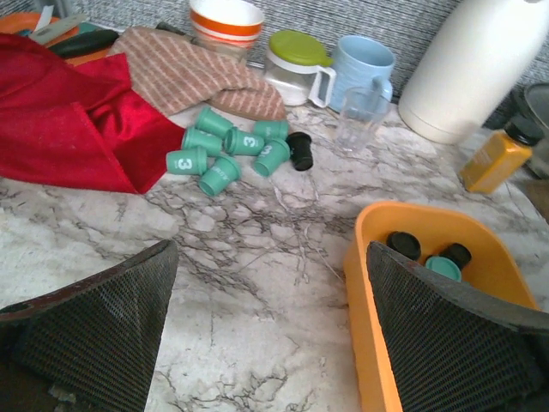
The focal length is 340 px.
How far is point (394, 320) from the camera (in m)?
0.12
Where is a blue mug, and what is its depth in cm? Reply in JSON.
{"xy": [352, 68], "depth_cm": 46.7}
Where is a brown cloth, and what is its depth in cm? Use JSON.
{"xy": [177, 75], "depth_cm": 43.5}
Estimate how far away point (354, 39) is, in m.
0.51
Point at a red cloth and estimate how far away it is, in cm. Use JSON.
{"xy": [77, 129], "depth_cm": 32.8}
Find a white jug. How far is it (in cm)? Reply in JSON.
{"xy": [489, 40], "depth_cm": 42.8}
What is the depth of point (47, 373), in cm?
6.7
